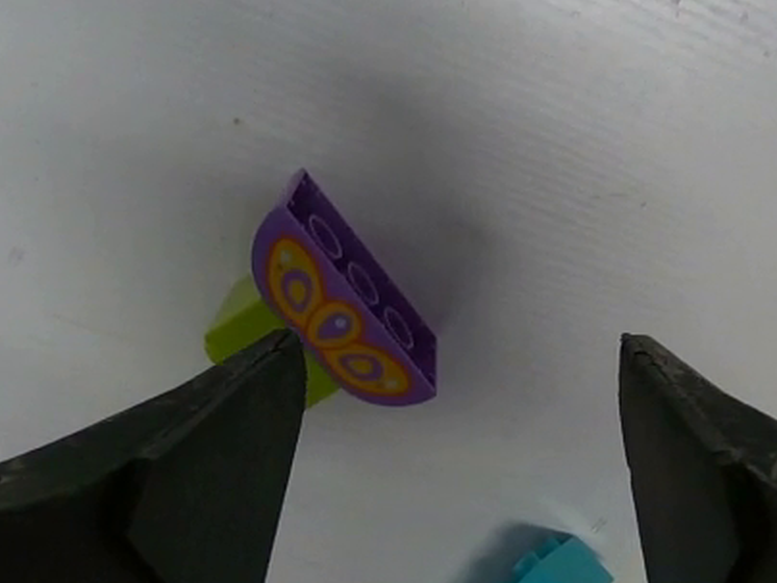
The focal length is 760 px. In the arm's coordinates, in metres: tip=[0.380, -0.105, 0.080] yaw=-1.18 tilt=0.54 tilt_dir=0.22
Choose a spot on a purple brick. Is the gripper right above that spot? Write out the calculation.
Purple brick: at (318, 276)
Going straight down, the gripper lands at: (444, 240)
Offset right in the image ≈ -0.032 m
Offset up in the image ≈ 0.002 m
Image right, in the arm's axes = (cos(yaw), sin(yaw)) = (cos(-1.18), sin(-1.18)) = (0.381, -0.925)
Image up, in the arm's axes = (-sin(yaw), cos(yaw)) = (0.925, 0.381)
Move = offset right × image right + offset up × image up = -0.032 × (0.381, -0.925) + 0.002 × (0.925, 0.381) = (-0.010, 0.030) m
Target = tip + move = (0.380, -0.105) + (-0.010, 0.030) = (0.370, -0.075) m
Length of the move = √((-0.010)² + 0.030²) = 0.032 m
Lined up (within 0.02 m)? 0.032 ≥ 0.02, so no
